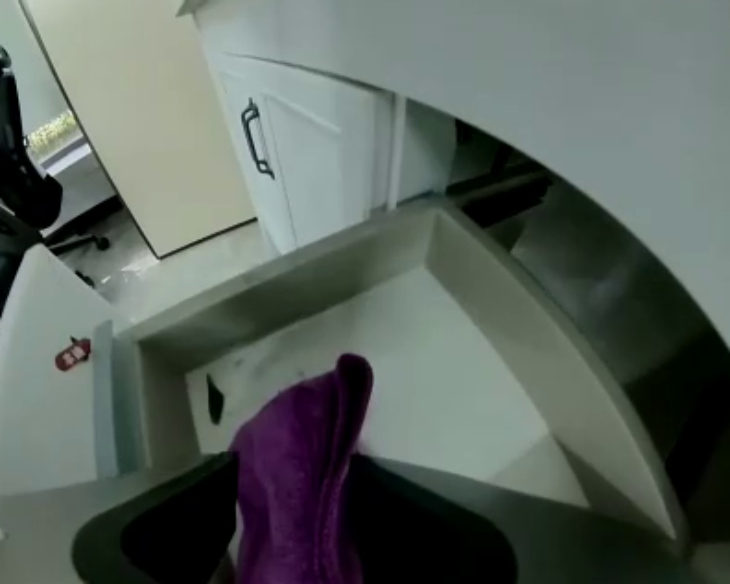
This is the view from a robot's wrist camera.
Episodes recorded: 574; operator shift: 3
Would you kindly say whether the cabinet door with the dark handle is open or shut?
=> The cabinet door is shut.
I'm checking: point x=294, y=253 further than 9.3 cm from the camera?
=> Yes.
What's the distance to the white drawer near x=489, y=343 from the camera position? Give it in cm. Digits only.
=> 18.0
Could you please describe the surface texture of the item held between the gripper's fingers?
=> Soft and fuzzy, like fabric.
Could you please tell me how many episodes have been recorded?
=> 574 episodes.
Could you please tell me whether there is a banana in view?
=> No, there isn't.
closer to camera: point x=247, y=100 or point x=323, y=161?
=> point x=323, y=161
